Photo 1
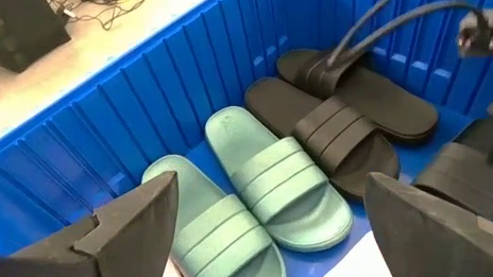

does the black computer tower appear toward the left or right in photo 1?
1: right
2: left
2

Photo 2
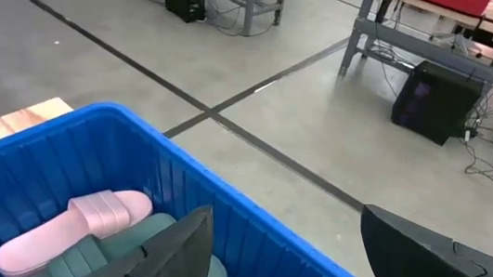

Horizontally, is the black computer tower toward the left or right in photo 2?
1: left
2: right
2

